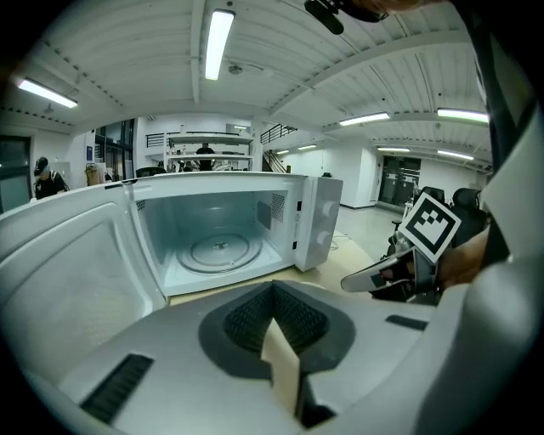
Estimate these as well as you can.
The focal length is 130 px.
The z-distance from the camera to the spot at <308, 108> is 270cm.
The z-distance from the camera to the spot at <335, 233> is 61cm.
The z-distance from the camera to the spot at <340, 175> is 469cm.
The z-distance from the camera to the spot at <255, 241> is 40cm.
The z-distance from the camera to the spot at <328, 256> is 43cm.
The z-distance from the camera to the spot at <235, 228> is 49cm.
